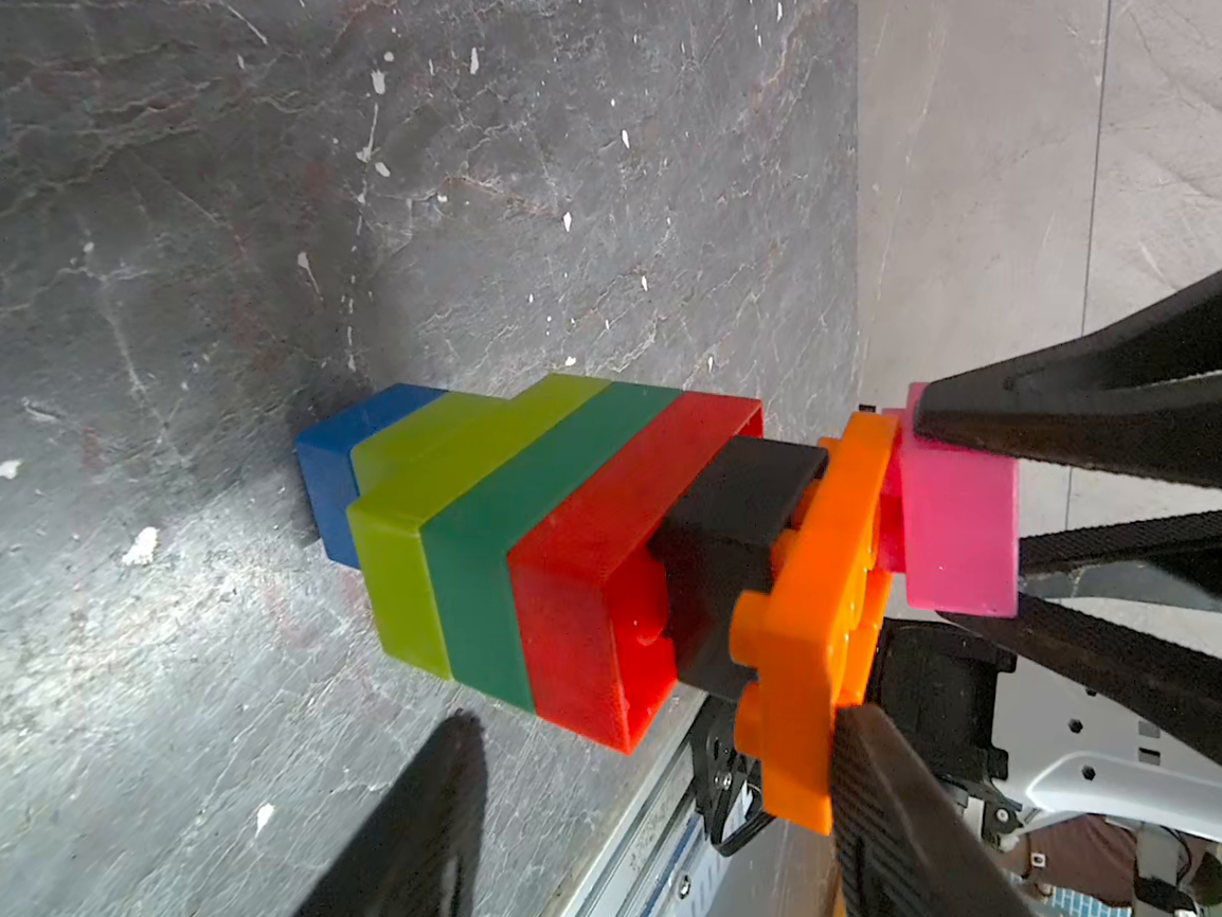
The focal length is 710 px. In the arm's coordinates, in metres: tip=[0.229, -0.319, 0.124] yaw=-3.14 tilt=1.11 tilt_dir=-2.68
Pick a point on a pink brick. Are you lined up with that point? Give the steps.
Pink brick: pixel (956, 533)
Where the gripper would land if it went straight down: (194, 603)
Error right in the picture ≈ 0.053 m
Error up in the picture ≈ 0.019 m
Picture right, in the arm's axes = (cos(yaw), sin(yaw)) = (cos(-3.14), sin(-3.14)) = (-1.000, -0.002)
Picture up, in the arm's axes = (-sin(yaw), cos(yaw)) = (0.002, -1.000)
Move = error right · picture right + error up · picture up = 0.053 · (-1.000, -0.002) + 0.019 · (0.002, -1.000) = (-0.053, -0.019) m
New position = tip + move = (0.229, -0.319) + (-0.053, -0.019) = (0.176, -0.338) m
Length of the move = √((-0.053)² + (-0.019)²) = 0.056 m
Lined up (within 0.02 m)? 0.056 ≥ 0.02, so no
